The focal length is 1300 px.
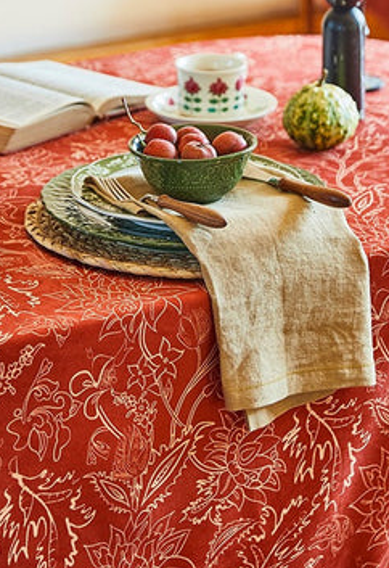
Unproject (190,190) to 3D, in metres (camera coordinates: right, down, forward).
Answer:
(0.00, -0.09, 1.19)

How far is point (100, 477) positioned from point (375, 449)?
29 centimetres

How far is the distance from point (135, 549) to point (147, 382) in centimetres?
15

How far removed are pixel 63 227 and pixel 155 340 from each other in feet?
0.65

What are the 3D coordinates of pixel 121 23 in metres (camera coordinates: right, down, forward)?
(-0.18, -0.63, 3.11)

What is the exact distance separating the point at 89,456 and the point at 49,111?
570 millimetres

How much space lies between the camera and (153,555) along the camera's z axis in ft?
3.71

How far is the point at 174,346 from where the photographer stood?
109 cm

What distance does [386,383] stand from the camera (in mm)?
1218

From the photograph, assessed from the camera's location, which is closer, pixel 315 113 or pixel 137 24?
pixel 315 113

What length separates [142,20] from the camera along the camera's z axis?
3147 mm

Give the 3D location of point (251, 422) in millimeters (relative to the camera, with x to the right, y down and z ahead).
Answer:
(49, 119, 1122)

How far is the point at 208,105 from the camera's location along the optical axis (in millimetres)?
1526

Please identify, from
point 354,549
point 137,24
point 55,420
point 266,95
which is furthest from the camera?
point 137,24

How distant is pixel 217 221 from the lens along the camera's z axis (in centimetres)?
112

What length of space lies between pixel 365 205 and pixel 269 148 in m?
0.21

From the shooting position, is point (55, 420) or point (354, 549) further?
point (354, 549)

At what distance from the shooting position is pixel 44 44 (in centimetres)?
301

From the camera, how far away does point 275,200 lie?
121 centimetres

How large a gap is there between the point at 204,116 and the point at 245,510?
21.1 inches

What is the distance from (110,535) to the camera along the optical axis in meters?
1.10

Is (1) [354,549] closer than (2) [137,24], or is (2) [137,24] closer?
(1) [354,549]

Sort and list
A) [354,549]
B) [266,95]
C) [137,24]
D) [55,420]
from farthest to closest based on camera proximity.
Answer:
[137,24]
[266,95]
[354,549]
[55,420]
